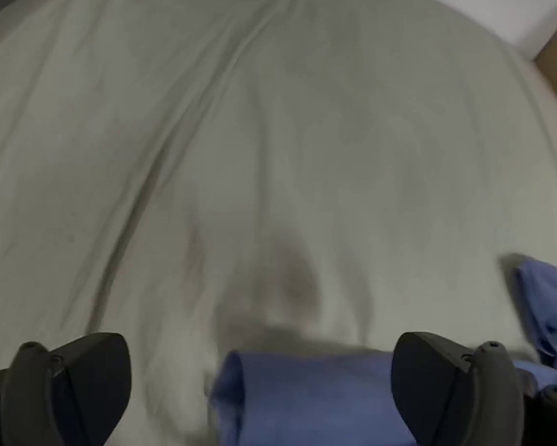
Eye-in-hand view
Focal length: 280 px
Question: Could you work out the distance between the spot at (307, 13) and the spot at (382, 27) in centimetres? No need to be exact. Digits only.
Answer: 11

Question: Could you work out the distance between the spot at (430, 76) and the spot at (499, 226) in centimetres? No need to be exact. Digits only.
Answer: 20

Question: Could you work out the distance between the spot at (229, 36) and the spot at (86, 298) in centimetres? No need to be exact. Digits only.
Answer: 26

Question: What distance separates the spot at (229, 36) from the camera in centimetres? No need to be exact. Digits only.
Answer: 24

Question: How much distance separates the camera from the spot at (499, 226) in centimetres? No need to be exact. Digits only.
Answer: 20

Question: Range to the spot at (382, 27) in centimetres? No need to be exact. Digits only.
Answer: 31

